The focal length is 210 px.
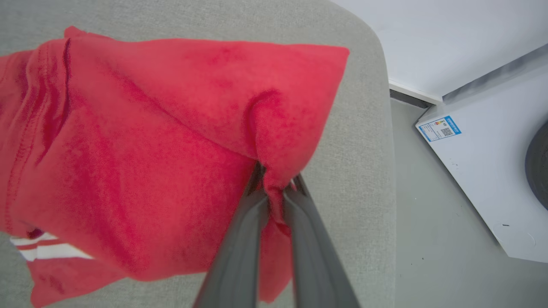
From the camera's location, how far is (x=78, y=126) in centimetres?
14.1

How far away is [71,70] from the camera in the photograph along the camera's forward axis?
0.477 feet

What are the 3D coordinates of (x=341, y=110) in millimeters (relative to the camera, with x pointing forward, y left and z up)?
(243, -79, 48)

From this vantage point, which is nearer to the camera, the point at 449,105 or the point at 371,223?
the point at 371,223

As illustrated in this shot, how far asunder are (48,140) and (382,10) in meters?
0.637

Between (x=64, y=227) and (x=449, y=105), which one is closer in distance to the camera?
(x=64, y=227)

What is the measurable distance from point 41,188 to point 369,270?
27.5 centimetres

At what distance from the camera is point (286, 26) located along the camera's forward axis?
0.252 meters

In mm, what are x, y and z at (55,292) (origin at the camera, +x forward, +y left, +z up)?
(129, 145, -95)

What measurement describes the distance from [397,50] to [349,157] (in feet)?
1.817

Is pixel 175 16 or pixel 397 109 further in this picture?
pixel 397 109

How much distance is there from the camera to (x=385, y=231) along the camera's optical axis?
0.733 ft

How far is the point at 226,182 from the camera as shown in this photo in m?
0.149

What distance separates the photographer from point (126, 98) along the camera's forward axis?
14.7 cm

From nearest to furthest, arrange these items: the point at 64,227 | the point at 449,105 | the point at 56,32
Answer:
1. the point at 64,227
2. the point at 56,32
3. the point at 449,105

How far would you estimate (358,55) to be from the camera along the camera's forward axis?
0.932 feet

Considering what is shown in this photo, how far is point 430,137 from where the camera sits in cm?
84.1

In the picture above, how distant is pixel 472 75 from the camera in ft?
2.154

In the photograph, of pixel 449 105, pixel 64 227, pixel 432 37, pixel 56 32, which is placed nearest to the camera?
pixel 64 227

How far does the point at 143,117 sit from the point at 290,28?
19.9 centimetres

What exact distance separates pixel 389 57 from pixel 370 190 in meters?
0.574

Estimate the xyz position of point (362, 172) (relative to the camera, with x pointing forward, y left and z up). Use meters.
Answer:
(0.233, -0.100, -0.023)

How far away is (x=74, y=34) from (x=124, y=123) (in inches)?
3.92
